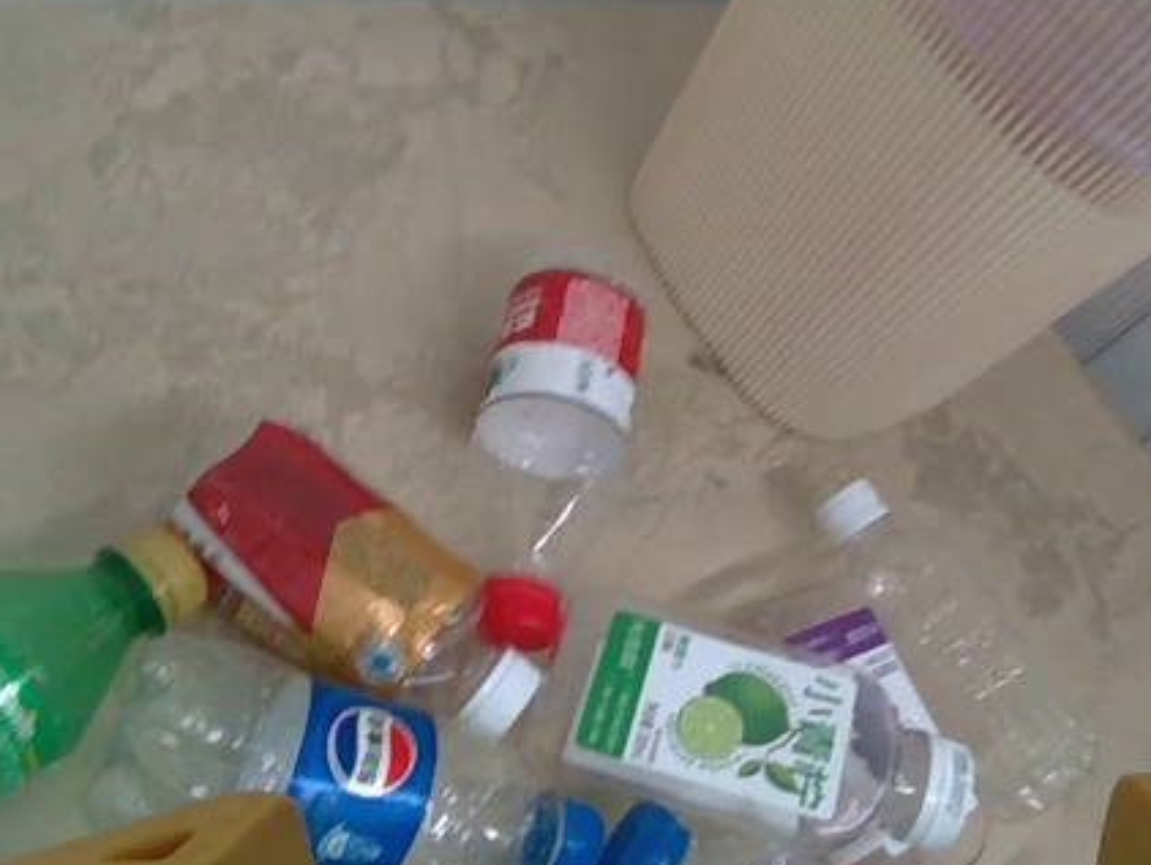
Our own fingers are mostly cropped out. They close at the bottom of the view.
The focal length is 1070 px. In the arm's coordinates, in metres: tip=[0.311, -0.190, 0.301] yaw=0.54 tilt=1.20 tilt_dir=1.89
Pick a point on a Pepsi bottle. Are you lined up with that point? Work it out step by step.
Pepsi bottle: at (375, 759)
Going straight down, the gripper lands: below the picture
Error right in the picture ≈ 0.018 m
Error up in the picture ≈ 0.090 m
Picture right, in the arm's axes = (cos(yaw), sin(yaw)) = (cos(0.54), sin(0.54)) = (0.858, 0.514)
Picture up, in the arm's axes = (-sin(yaw), cos(yaw)) = (-0.514, 0.858)
Move = error right × picture right + error up × picture up = 0.018 × (0.858, 0.514) + 0.090 × (-0.514, 0.858) = (-0.031, 0.086) m
New position = tip + move = (0.311, -0.190) + (-0.031, 0.086) = (0.280, -0.104) m
Distance to move = √((-0.031)² + 0.086²) = 0.091 m
Lined up (within 0.02 m)? 0.091 ≥ 0.02, so no
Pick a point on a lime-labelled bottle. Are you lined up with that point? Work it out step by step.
Lime-labelled bottle: at (740, 735)
Going straight down, the gripper lands: below the picture
Error right in the picture ≈ 0.140 m
Error up in the picture ≈ 0.123 m
Picture right, in the arm's axes = (cos(yaw), sin(yaw)) = (cos(0.54), sin(0.54)) = (0.858, 0.514)
Picture up, in the arm's axes = (-sin(yaw), cos(yaw)) = (-0.514, 0.858)
Move = error right × picture right + error up × picture up = 0.140 × (0.858, 0.514) + 0.123 × (-0.514, 0.858) = (0.057, 0.177) m
New position = tip + move = (0.311, -0.190) + (0.057, 0.177) = (0.368, -0.013) m
Distance to move = √(0.057² + 0.177²) = 0.186 m
Lined up (within 0.02 m)? 0.186 ≥ 0.02, so no
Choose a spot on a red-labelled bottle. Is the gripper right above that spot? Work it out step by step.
Red-labelled bottle: at (565, 364)
Going straight down, the gripper lands: below the picture
Error right in the picture ≈ 0.059 m
Error up in the picture ≈ 0.256 m
Picture right, in the arm's axes = (cos(yaw), sin(yaw)) = (cos(0.54), sin(0.54)) = (0.858, 0.514)
Picture up, in the arm's axes = (-sin(yaw), cos(yaw)) = (-0.514, 0.858)
Move = error right × picture right + error up × picture up = 0.059 × (0.858, 0.514) + 0.256 × (-0.514, 0.858) = (-0.081, 0.250) m
New position = tip + move = (0.311, -0.190) + (-0.081, 0.250) = (0.230, 0.060) m
Distance to move = √((-0.081)² + 0.250²) = 0.263 m
Lined up (within 0.02 m)? 0.263 ≥ 0.02, so no
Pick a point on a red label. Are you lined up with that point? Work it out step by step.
Red label: at (331, 571)
Going straight down, the gripper lands: below the picture
Error right in the picture ≈ -0.008 m
Error up in the picture ≈ 0.147 m
Picture right, in the arm's axes = (cos(yaw), sin(yaw)) = (cos(0.54), sin(0.54)) = (0.858, 0.514)
Picture up, in the arm's axes = (-sin(yaw), cos(yaw)) = (-0.514, 0.858)
Move = error right × picture right + error up × picture up = -0.008 × (0.858, 0.514) + 0.147 × (-0.514, 0.858) = (-0.082, 0.122) m
New position = tip + move = (0.311, -0.190) + (-0.082, 0.122) = (0.229, -0.068) m
Distance to move = √((-0.082)² + 0.122²) = 0.147 m
Lined up (within 0.02 m)? 0.147 ≥ 0.02, so no
